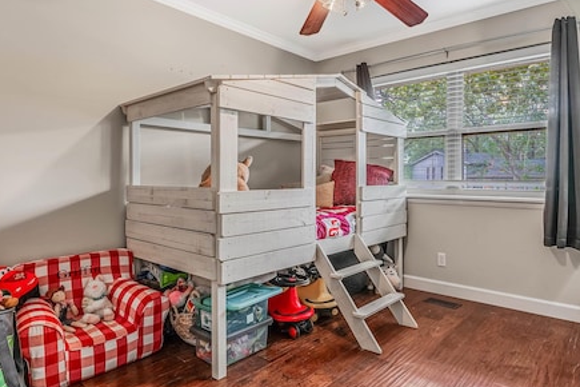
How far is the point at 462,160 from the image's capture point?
3.32m

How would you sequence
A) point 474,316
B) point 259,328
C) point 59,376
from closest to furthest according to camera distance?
point 59,376 < point 259,328 < point 474,316

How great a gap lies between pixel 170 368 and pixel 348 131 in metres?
2.72

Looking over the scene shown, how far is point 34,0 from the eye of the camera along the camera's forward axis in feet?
7.84

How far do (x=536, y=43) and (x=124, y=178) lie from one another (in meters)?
3.36

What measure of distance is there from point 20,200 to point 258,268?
1527mm

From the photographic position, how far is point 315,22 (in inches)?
92.9

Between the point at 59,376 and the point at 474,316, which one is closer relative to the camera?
the point at 59,376

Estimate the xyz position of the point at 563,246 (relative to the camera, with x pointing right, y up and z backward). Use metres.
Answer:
(1.98, -0.38, -2.58)

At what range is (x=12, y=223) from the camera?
7.83ft

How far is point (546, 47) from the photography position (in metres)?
2.75

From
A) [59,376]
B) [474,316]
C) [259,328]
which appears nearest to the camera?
[59,376]

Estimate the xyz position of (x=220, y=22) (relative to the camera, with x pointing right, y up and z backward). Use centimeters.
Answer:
(-61, 155, -334)

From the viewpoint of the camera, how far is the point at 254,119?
3788 mm

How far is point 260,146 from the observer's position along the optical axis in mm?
3851

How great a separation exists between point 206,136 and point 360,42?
1.93m

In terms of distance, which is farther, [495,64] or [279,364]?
[495,64]

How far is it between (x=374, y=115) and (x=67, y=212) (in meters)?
2.35

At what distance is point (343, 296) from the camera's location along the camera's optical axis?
95.9 inches

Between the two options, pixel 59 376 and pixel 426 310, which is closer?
pixel 59 376

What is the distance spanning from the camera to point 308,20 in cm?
236

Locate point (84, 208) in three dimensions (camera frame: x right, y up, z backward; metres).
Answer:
(-1.41, -0.10, -2.68)

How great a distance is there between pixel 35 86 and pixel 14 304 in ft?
4.40
